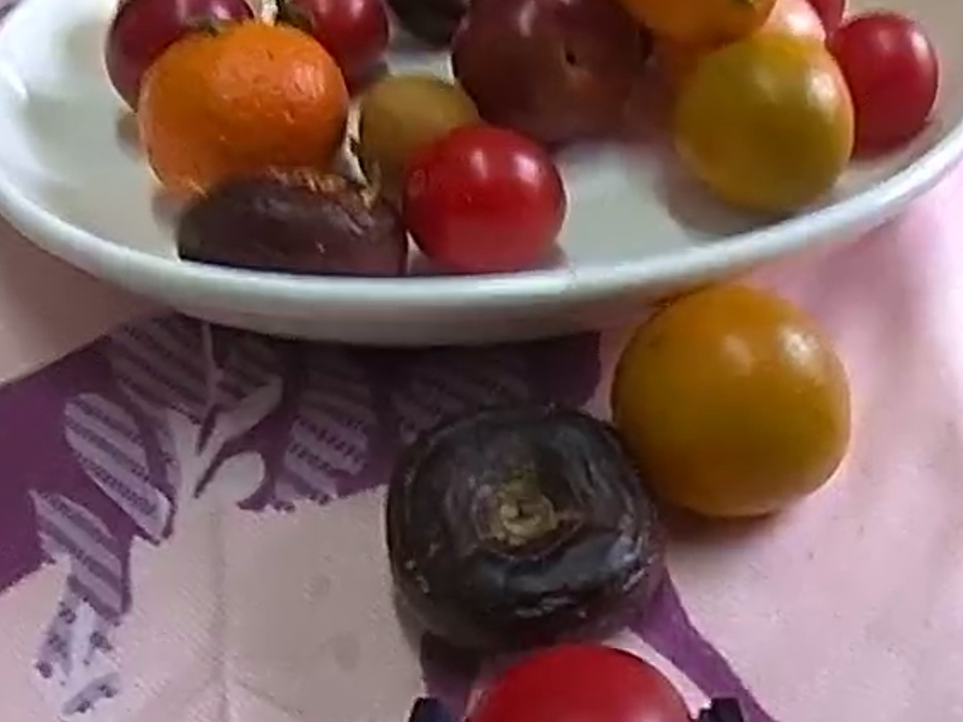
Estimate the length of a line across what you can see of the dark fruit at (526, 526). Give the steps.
True size ≈ 3.9 cm
Edges: (389, 552), (651, 503)
Size in pixels = √((651 - 389)² + (552 - 503)²) = 267 px
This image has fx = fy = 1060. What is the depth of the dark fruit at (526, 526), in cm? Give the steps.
Depth = focal length · true size / size in pixels = 1060 · 3.9 / 267 = 15.5 cm
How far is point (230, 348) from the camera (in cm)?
20.7
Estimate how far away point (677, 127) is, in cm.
20.2
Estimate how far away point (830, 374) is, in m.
0.162
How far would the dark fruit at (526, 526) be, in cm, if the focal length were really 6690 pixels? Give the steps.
Depth = focal length · true size / size in pixels = 6690 · 3.9 / 267 = 97.7 cm
